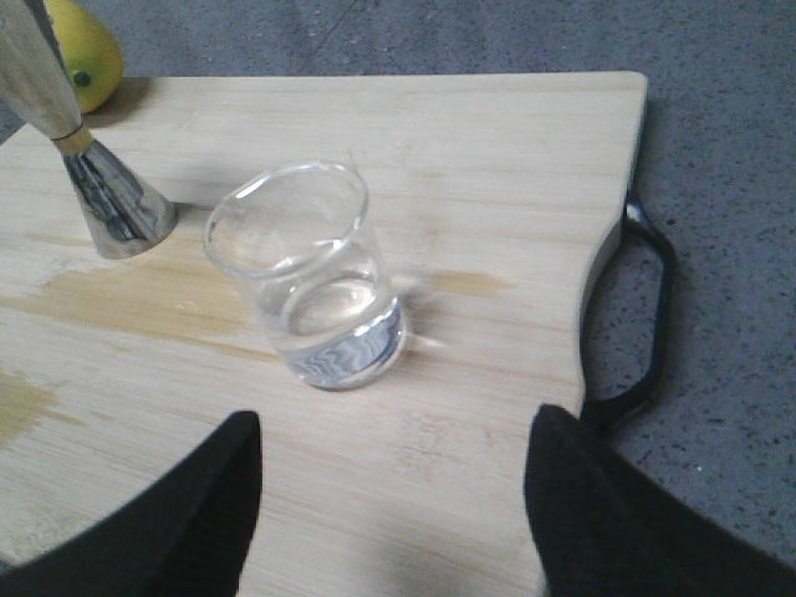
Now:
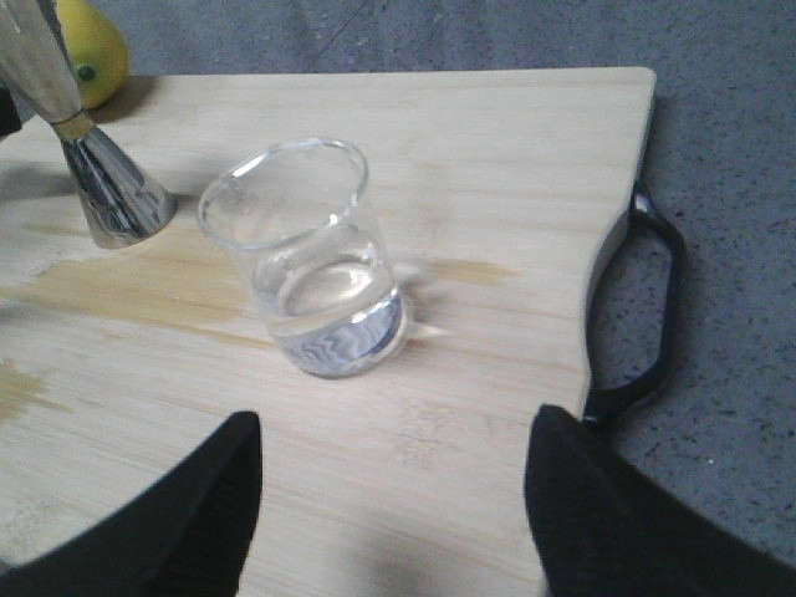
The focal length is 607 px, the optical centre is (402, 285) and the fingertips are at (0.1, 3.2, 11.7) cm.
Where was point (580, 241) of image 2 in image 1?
[574, 253]
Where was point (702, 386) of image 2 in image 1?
[691, 394]
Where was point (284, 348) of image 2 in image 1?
[288, 362]
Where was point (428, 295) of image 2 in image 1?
[427, 307]
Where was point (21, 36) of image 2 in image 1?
[20, 57]
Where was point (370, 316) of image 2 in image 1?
[370, 329]
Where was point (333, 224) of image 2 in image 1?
[337, 249]
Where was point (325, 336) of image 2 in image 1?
[327, 350]
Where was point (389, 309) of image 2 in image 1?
[389, 321]
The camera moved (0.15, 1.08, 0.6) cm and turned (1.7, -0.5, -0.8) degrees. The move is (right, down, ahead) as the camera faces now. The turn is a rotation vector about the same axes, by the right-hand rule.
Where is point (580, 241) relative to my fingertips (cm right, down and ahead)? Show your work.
Same point in image 1: (574, 253)
Lens distortion: small
Corrected for the turn = (574, 253) rotated by (-1.7, 0.5, 0.8) degrees = (580, 273)
Disparity in y = 273 − 241 = 32 px
Pixels from centre = 273 − 285 = -12 px
Depth = (focal length × move down − pixels from centre × move ahead) ÷ disparity = (607 × 1.08 − (-12) × 0.6) ÷ 32 = (655.56 − (-7.2)) ÷ 32 = 662.76 ÷ 32 = 20.7 cm
Right of the camera = (x − centre x) × depth ÷ focal length = (580 − 402) × 20.7 ÷ 607 = 6.1 cm
Down from the camera = (y − centre y) × depth ÷ focal length = (241 − 285) × 20.7 ÷ 607 = -1.5 cm
Offset = (right, down, depth) − fingertips = (6.1, -1.5, 20.7) − (0.1, 3.2, 11.7) = (6.0, -4.7, 9.0) cm
Between the fingers? no
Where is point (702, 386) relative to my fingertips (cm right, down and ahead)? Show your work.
Same point in image 1: (691, 394)
Lens distortion: small
Corrected for the turn = (691, 394) rotated by (-1.7, 0.5, 0.8) degrees = (698, 417)
Disparity in y = 417 − 386 = 31 px
Pixels from centre = 417 − 285 = 132 px
Depth = (focal length × move down − pixels from centre × move ahead) ÷ disparity = (607 × 1.08 − 132 × 0.6) ÷ 31 = (655.56 − 79.2) ÷ 31 = 576.36 ÷ 31 = 18.6 cm
Right of the camera = (x − centre x) × depth ÷ focal length = (702 − 402) × 18.6 ÷ 607 = 9.2 cm
Down from the camera = (y − centre y) × depth ÷ focal length = (386 − 285) × 18.6 ÷ 607 = 3.1 cm
Offset = (right, down, depth) − fingertips = (9.2, 3.1, 18.6) − (0.1, 3.2, 11.7) = (9.1, -0.1, 6.9) cm
Between the fingers? no
